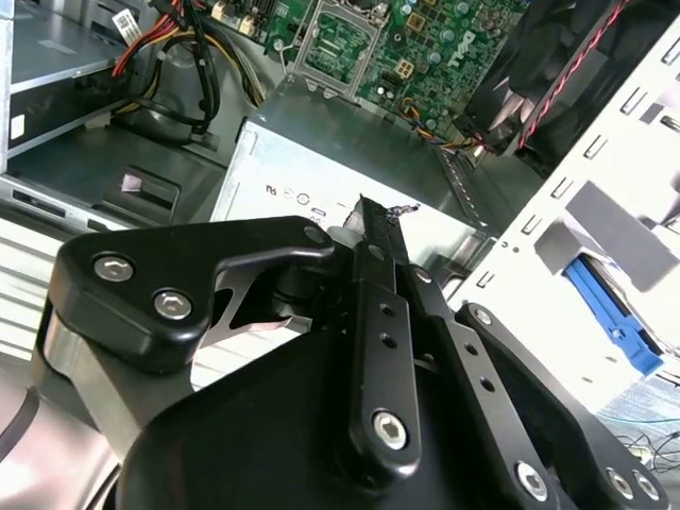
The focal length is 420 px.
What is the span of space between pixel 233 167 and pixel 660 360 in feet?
0.941

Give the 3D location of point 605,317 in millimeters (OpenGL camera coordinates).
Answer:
(201, -49, -315)

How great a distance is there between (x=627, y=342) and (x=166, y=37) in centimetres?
37.5

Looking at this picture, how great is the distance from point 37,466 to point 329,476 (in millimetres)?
440

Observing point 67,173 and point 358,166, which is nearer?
point 358,166

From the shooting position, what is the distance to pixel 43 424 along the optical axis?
1.282ft

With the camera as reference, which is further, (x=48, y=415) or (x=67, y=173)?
(x=48, y=415)

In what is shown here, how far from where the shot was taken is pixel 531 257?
415 millimetres

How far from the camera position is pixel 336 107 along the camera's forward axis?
0.296 meters

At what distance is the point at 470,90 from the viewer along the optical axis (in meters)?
0.318

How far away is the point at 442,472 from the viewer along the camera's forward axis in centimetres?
6.9

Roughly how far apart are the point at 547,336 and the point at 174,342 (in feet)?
1.597

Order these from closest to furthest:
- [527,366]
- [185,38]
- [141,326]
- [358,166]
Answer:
1. [141,326]
2. [527,366]
3. [358,166]
4. [185,38]

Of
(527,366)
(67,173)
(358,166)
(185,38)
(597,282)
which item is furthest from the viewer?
(597,282)

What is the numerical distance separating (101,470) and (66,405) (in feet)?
1.398

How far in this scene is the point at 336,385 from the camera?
7.7cm

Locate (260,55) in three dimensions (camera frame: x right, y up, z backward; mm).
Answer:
(-59, 150, -319)

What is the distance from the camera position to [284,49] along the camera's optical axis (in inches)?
12.01

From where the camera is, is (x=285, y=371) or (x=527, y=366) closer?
(x=285, y=371)

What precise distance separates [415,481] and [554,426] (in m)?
0.042

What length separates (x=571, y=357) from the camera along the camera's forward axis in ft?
1.597

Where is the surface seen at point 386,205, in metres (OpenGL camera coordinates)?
(0.025, 0.025, -0.220)

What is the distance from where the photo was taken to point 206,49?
0.992ft
